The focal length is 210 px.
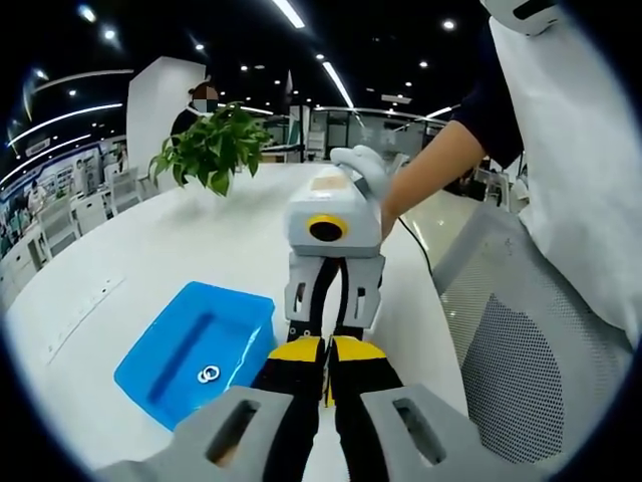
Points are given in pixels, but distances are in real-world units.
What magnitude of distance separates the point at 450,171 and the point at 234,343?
335 millimetres

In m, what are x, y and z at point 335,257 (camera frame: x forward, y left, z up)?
(0.180, -0.009, -0.013)

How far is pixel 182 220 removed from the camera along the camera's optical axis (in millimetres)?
547

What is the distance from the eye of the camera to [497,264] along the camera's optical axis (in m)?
0.239

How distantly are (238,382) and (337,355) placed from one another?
0.372ft

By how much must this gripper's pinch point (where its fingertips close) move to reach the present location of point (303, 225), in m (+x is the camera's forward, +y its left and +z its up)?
(0.032, 0.019, 0.070)

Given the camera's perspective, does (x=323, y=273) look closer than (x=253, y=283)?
Yes

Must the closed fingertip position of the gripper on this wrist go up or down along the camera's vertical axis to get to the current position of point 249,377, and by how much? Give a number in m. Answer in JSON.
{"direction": "down", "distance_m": 0.065}

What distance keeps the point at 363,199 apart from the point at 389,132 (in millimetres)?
5725

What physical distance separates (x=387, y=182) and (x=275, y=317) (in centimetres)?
20.9

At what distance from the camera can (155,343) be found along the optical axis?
0.497ft

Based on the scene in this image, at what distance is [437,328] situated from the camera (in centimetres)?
23.5

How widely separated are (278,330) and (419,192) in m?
0.239

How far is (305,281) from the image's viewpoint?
180 mm

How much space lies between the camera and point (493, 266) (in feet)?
0.808

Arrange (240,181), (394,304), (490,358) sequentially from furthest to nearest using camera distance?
1. (240,181)
2. (394,304)
3. (490,358)

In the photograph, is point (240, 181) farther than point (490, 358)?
Yes

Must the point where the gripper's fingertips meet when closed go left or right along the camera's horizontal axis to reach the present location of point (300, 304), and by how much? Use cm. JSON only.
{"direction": "left", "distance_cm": 2.4}

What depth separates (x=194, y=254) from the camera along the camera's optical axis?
0.379m

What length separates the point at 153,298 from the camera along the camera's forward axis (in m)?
0.251

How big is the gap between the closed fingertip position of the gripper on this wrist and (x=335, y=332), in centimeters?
4.2

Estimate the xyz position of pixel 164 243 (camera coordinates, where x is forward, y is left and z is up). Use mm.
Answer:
(413, 398, -3)

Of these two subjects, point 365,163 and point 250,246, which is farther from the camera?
point 250,246

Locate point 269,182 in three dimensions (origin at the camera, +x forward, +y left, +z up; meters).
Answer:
(1.006, 0.279, 0.300)

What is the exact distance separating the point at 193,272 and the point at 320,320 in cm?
27.9

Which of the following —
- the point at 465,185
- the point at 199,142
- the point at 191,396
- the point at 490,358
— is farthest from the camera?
the point at 465,185

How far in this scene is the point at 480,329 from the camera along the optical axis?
0.717 ft
